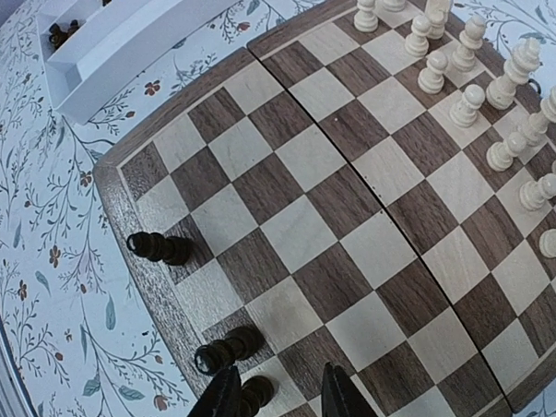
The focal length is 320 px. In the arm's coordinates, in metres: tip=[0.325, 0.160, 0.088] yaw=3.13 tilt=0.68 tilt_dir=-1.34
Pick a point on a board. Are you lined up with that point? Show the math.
Board: pixel (297, 186)
Where the gripper would land, going straight down: (301, 347)
Gap right in the image ≈ 0.000 m
Gap up in the image ≈ 0.084 m
Image right, in the arm's axes = (cos(yaw), sin(yaw)) = (cos(3.13), sin(3.13)) = (-1.000, 0.012)
Image up, in the arm's axes = (-sin(yaw), cos(yaw)) = (-0.012, -1.000)
Move = gap right * image right + gap up * image up = 0.000 * (-1.000, 0.012) + 0.084 * (-0.012, -1.000) = (-0.001, -0.084) m
Target = tip + move = (0.325, 0.160) + (-0.001, -0.084) = (0.324, 0.076) m
Distance to move = sqrt((-0.001)^2 + (-0.084)^2) = 0.084 m
Lined up (within 0.02 m)? 0.084 >= 0.02, so no
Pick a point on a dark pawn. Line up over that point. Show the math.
Dark pawn: pixel (151, 246)
Where the gripper would land, going straight down: (301, 347)
Gap right in the image ≈ -0.065 m
Gap up in the image ≈ 0.050 m
Image right, in the arm's axes = (cos(yaw), sin(yaw)) = (cos(3.13), sin(3.13)) = (-1.000, 0.012)
Image up, in the arm's axes = (-sin(yaw), cos(yaw)) = (-0.012, -1.000)
Move = gap right * image right + gap up * image up = -0.065 * (-1.000, 0.012) + 0.050 * (-0.012, -1.000) = (0.064, -0.051) m
Target = tip + move = (0.325, 0.160) + (0.064, -0.051) = (0.389, 0.109) m
Distance to move = sqrt(0.064^2 + (-0.051)^2) = 0.082 m
Lined up before the move (within 0.02 m)? 0.082 >= 0.02, so no
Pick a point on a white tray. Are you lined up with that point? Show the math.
White tray: pixel (117, 31)
Where the gripper would land, going straight down: (301, 347)
Gap right in the image ≈ -0.187 m
Gap up in the image ≈ 0.292 m
Image right, in the arm's axes = (cos(yaw), sin(yaw)) = (cos(3.13), sin(3.13)) = (-1.000, 0.012)
Image up, in the arm's axes = (-sin(yaw), cos(yaw)) = (-0.012, -1.000)
Move = gap right * image right + gap up * image up = -0.187 * (-1.000, 0.012) + 0.292 * (-0.012, -1.000) = (0.183, -0.294) m
Target = tip + move = (0.325, 0.160) + (0.183, -0.294) = (0.508, -0.134) m
Distance to move = sqrt(0.183^2 + (-0.294)^2) = 0.346 m
Lined up (within 0.02 m)? 0.346 >= 0.02, so no
